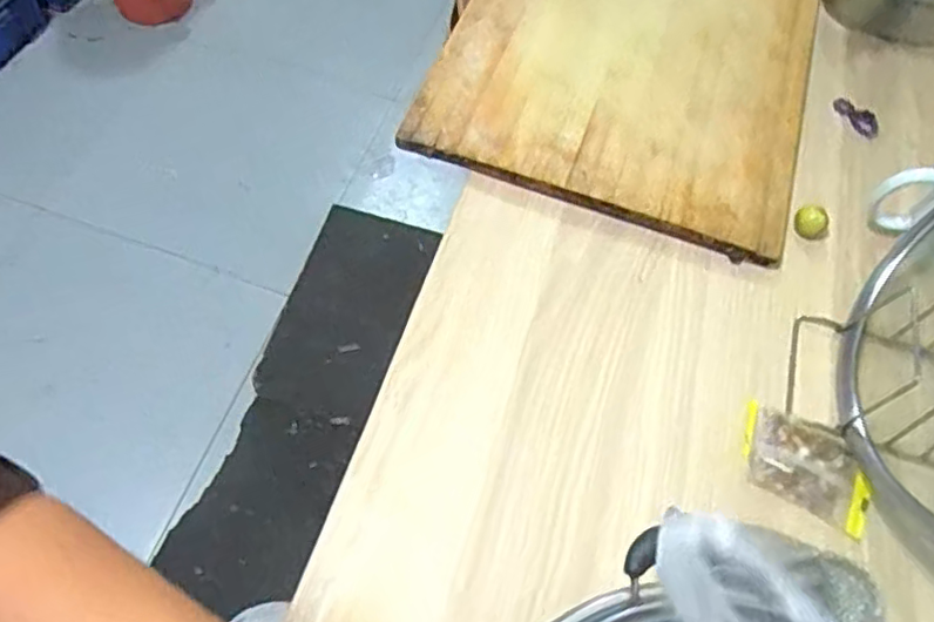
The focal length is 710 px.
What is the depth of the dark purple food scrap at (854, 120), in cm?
73.5
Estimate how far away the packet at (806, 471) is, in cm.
53.4
